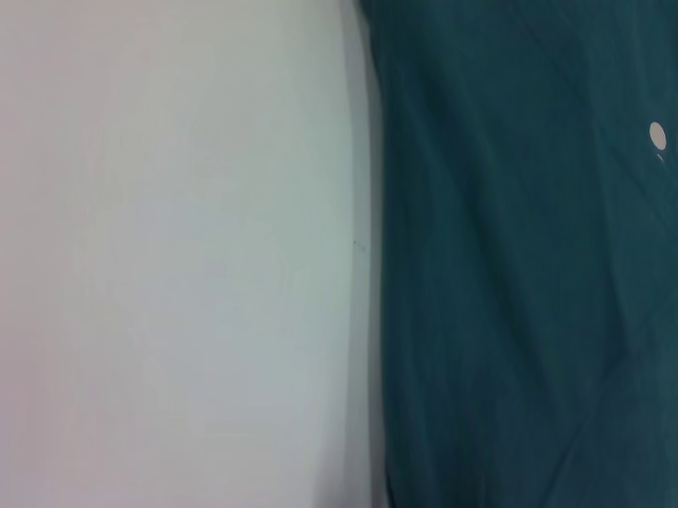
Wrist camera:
the surface at 665,438 distance from lens (m): 0.261
the surface at 293,295/the surface at 537,336 closer to camera: surface at 293,295
depth excess of the surface at 429,96 over the surface at 96,171 (m): 0.056
